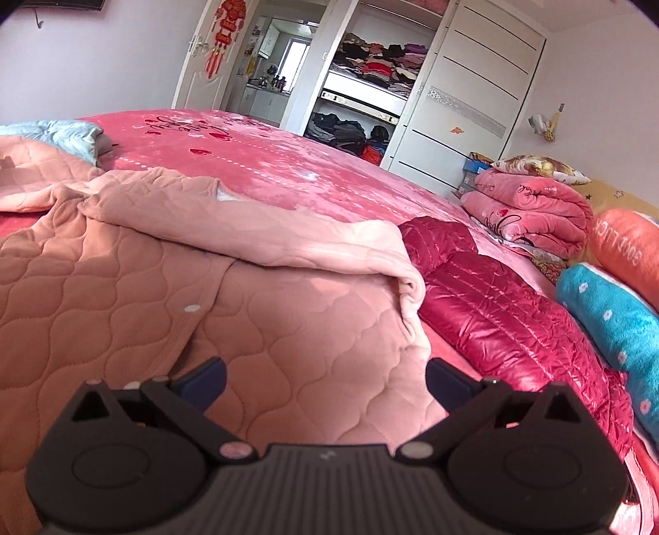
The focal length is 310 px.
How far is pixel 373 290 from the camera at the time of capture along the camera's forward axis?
1.039ft

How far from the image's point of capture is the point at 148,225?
0.778 ft

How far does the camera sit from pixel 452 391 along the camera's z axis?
100 mm

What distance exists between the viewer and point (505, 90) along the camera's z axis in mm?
1735

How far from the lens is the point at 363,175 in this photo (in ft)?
3.334

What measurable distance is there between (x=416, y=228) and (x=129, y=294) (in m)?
0.360

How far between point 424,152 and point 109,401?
244.4 centimetres

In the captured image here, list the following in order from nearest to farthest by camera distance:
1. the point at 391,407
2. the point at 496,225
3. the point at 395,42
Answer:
1. the point at 391,407
2. the point at 496,225
3. the point at 395,42

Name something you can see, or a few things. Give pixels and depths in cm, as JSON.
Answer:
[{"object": "pink quilted garment", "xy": [255, 325], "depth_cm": 22.0}, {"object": "dark red puffer jacket", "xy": [503, 296], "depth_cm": 34.9}]

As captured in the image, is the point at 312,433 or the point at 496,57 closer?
the point at 312,433

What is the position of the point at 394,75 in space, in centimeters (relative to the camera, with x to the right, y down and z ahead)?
(51.3, -165.1, 194.4)

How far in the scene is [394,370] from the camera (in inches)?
9.41

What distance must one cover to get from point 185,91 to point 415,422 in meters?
2.698

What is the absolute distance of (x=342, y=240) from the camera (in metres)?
0.353

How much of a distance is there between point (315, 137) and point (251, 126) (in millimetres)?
1199

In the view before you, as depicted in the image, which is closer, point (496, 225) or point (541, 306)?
point (541, 306)

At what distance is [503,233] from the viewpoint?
3.152ft

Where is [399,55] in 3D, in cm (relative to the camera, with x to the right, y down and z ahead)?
(57.6, -189.4, 193.0)
